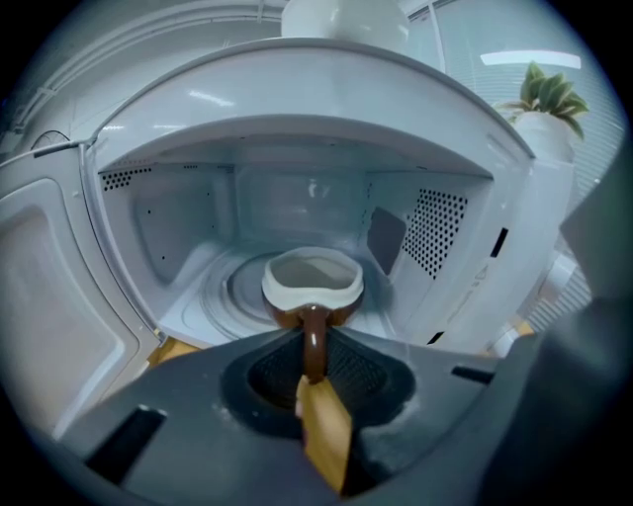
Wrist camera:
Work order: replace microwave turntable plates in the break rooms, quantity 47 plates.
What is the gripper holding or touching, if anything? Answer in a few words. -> The brown handle of a cup
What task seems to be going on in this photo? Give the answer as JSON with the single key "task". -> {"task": "putting a cup into a microwave or taking it out"}
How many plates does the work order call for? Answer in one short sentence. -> The work order calls for 47 plates.
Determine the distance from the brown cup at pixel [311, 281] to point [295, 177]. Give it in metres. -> It comes to 0.228 metres.
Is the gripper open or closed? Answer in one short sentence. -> The gripper looks closed.
